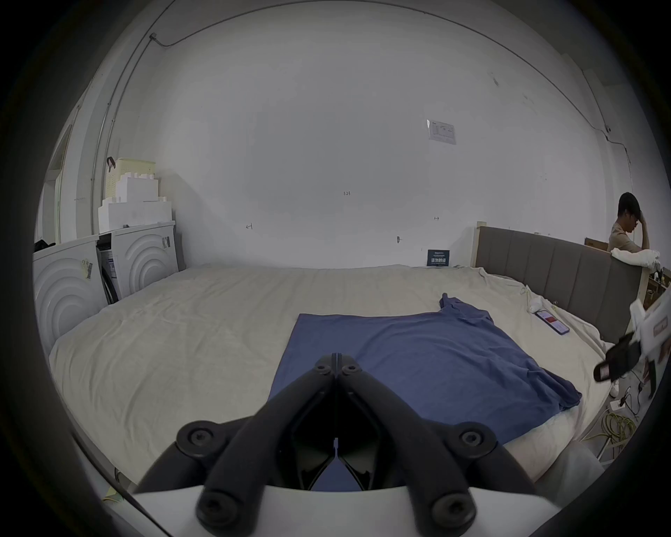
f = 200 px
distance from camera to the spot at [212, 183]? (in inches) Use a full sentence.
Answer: From the lens, the spot at [212, 183] is about 45 in away.
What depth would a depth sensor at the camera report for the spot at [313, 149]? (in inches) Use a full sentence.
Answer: Measured from the camera, the spot at [313, 149] is 43 in away.
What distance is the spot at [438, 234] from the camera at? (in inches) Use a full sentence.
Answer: Relative to the camera, the spot at [438, 234] sits at a depth of 48 in.
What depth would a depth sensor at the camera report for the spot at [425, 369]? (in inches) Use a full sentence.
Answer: The distance between the camera and the spot at [425, 369] comes out to 14 in.
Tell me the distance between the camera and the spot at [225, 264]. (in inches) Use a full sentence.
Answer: The distance from the camera to the spot at [225, 264] is 50 in.
